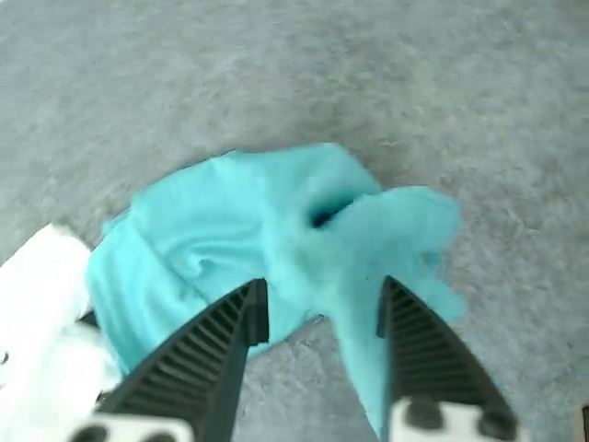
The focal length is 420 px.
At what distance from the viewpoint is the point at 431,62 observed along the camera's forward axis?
0.277 m

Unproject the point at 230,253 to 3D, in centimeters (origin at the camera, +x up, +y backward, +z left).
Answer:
(-2.1, -24.7, 3.3)

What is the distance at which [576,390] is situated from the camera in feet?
0.926

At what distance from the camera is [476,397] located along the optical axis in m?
0.081

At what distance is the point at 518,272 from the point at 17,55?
366mm

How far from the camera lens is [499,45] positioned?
276 mm

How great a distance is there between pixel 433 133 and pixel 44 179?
0.262m

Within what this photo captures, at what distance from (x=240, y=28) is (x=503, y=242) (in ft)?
0.738

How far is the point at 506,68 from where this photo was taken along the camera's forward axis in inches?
10.89

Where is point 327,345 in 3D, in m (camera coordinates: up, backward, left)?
(-0.085, -0.278, -0.027)

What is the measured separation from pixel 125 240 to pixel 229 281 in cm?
6.6

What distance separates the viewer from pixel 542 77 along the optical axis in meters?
0.276

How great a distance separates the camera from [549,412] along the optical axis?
0.283 m

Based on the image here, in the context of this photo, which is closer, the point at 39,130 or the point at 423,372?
the point at 423,372

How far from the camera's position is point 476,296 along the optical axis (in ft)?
0.925

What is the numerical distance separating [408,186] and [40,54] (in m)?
0.262

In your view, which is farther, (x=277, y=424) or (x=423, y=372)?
(x=277, y=424)

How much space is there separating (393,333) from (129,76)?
0.251 metres

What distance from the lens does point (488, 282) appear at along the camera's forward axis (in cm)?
28.2

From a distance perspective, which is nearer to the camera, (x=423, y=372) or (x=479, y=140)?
(x=423, y=372)

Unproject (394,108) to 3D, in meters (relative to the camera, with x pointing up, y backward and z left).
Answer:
(0.072, -0.278, -0.071)
